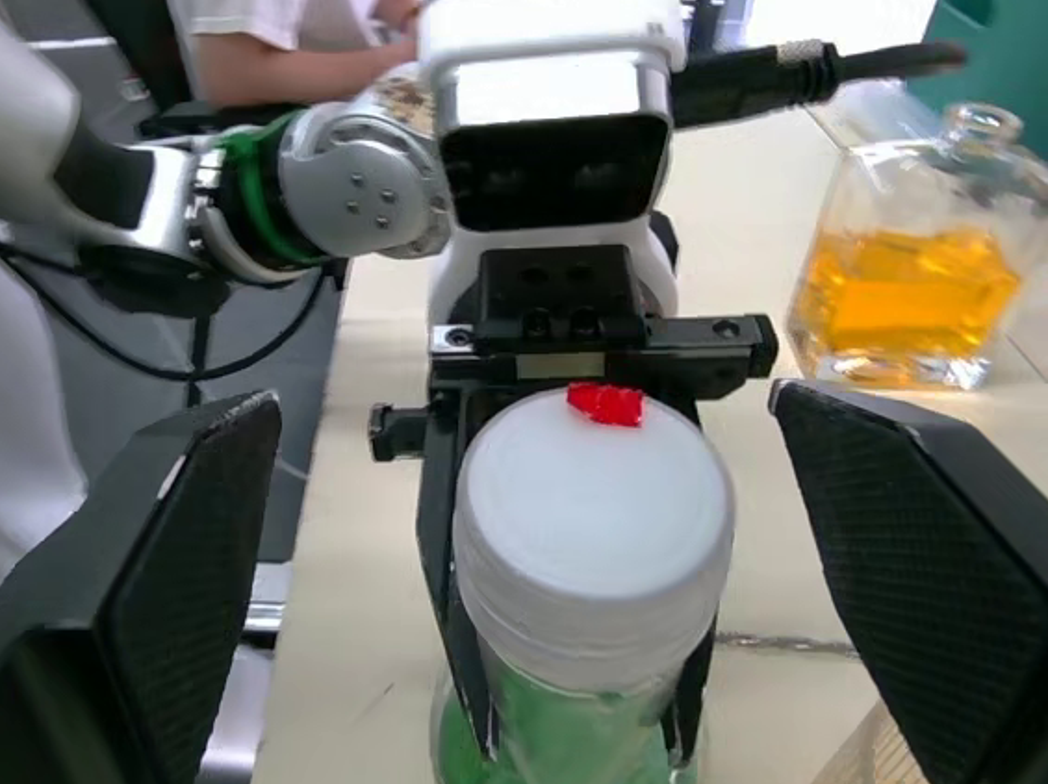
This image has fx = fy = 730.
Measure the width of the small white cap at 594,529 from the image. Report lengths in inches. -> Somewhere near 1.4in.
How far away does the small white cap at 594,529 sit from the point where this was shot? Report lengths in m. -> Looks like 0.088m.
